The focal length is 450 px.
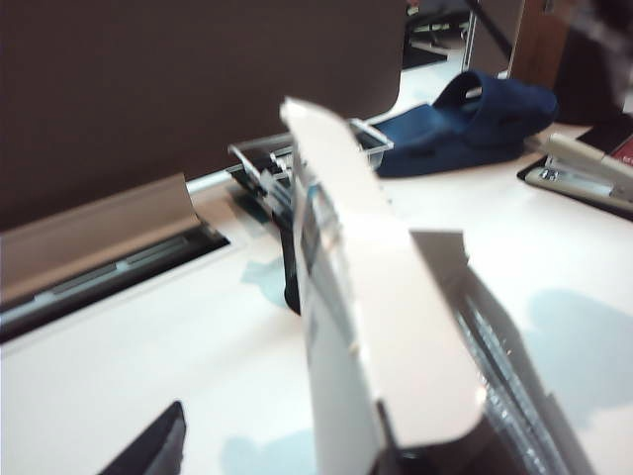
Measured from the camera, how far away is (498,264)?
1.557 ft

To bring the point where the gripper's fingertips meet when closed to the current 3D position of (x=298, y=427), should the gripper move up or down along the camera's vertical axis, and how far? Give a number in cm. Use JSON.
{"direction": "down", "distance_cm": 10.0}

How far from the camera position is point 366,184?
0.118 metres

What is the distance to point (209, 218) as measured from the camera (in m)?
0.568

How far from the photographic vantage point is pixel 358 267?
9.2 cm

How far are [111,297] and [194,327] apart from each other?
0.104 m

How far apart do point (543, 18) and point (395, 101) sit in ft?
0.812

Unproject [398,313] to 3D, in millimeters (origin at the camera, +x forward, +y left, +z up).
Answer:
(85, -14, -14)

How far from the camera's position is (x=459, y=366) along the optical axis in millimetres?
78

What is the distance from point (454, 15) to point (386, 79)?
2.285ft

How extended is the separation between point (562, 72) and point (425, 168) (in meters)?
0.332

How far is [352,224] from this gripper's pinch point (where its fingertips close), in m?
0.045

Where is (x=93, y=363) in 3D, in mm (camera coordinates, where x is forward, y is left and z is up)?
(384, 197, -106)

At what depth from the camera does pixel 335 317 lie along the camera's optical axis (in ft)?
0.307

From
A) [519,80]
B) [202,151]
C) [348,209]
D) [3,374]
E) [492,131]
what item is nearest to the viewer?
[348,209]

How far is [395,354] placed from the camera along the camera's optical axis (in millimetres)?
77

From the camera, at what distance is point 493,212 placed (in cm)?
55.8

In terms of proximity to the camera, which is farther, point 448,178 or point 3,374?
point 448,178

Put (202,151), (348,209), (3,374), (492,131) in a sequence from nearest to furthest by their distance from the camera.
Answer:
(348,209)
(3,374)
(202,151)
(492,131)

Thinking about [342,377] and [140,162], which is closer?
[342,377]

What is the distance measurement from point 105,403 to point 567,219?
52.0 centimetres

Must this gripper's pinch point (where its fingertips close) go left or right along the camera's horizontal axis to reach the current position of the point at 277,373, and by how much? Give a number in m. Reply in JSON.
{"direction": "left", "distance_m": 0.030}

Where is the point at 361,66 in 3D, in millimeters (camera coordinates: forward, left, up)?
(696, -56, 266)

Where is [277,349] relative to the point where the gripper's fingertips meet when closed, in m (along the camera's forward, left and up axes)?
(0.294, 0.032, -0.058)

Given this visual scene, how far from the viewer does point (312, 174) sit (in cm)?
12.1

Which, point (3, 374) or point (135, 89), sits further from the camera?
point (135, 89)

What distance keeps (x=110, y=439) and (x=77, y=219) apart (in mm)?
262
